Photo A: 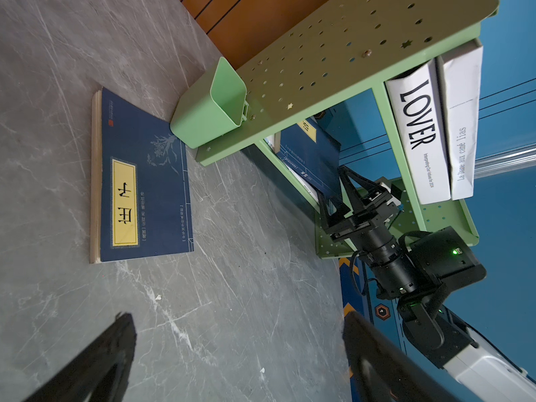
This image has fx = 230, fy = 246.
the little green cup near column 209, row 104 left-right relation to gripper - Left
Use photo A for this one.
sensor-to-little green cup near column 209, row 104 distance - 29cm
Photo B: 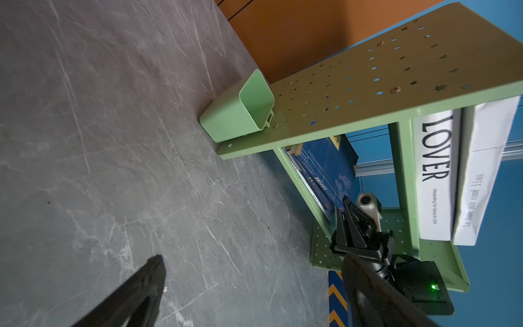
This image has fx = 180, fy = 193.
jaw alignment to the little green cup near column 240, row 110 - 2cm left, 3cm up
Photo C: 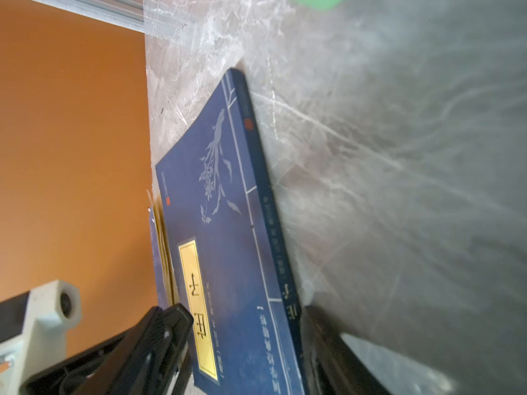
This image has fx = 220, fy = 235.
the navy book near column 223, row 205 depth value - 14cm
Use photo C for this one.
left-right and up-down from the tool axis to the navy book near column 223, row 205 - 0cm left, 2cm up
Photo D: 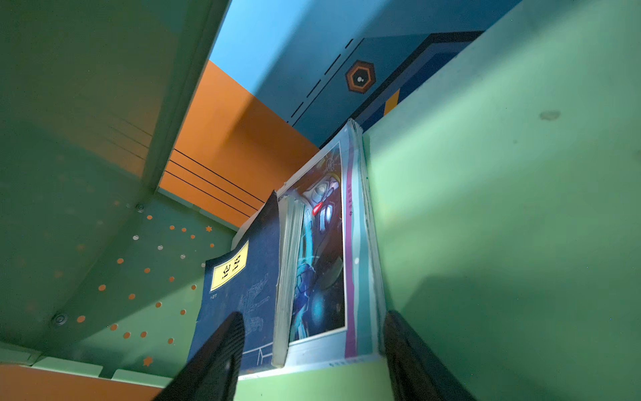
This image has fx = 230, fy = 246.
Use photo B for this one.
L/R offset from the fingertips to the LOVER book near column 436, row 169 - 23cm right
